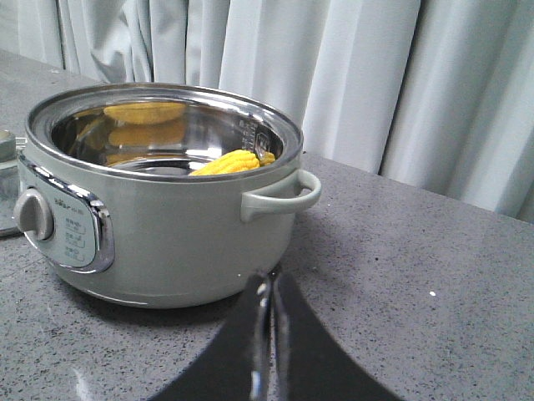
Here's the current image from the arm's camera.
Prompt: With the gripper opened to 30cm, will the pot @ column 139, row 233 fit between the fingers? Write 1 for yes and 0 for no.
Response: 1

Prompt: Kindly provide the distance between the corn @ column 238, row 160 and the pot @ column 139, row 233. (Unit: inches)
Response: 6.1in

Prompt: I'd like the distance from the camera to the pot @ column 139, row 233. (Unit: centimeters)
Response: 29.0cm

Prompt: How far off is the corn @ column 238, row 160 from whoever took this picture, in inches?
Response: 16.5in

